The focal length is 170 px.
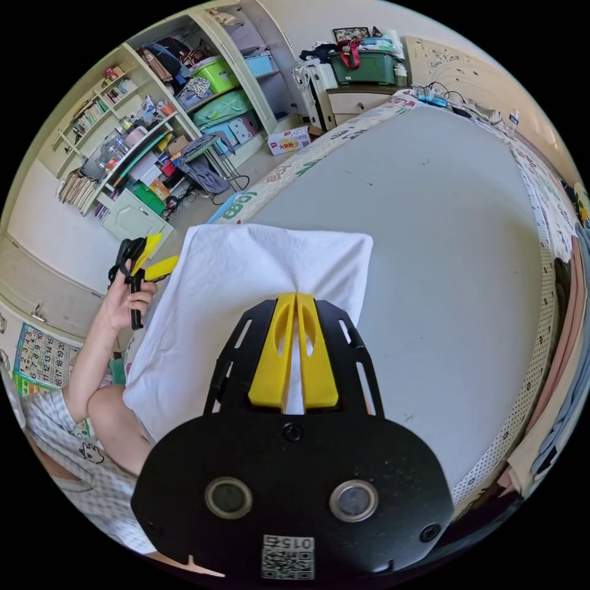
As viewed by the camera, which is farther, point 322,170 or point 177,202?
point 177,202

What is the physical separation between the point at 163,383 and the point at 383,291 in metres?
0.448

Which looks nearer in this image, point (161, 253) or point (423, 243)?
point (423, 243)

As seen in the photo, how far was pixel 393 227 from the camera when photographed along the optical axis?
0.276 metres

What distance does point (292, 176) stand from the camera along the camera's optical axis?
456 millimetres

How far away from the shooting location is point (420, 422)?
0.535ft

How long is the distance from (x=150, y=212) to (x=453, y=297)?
2.952 metres

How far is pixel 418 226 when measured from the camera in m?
0.261

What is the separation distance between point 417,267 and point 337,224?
6.61 inches

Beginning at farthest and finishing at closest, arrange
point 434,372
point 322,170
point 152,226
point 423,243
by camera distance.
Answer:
point 152,226 > point 322,170 > point 423,243 > point 434,372

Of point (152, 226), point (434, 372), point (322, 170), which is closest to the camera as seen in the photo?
point (434, 372)

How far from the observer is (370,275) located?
0.259m

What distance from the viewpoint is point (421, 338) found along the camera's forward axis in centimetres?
20.2

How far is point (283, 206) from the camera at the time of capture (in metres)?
0.380

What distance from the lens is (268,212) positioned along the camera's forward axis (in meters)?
0.387

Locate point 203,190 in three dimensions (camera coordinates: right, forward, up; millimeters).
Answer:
(-1400, 2075, 1701)

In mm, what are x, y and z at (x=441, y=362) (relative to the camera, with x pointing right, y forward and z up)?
(195, 181, -79)

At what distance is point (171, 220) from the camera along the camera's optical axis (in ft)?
7.406

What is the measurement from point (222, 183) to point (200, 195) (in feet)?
1.780

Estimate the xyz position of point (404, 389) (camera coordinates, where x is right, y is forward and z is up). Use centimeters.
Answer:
(13.9, 18.6, -11.0)

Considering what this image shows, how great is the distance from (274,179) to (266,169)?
1.863m

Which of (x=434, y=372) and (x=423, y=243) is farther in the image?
(x=423, y=243)

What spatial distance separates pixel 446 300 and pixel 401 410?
0.170 metres
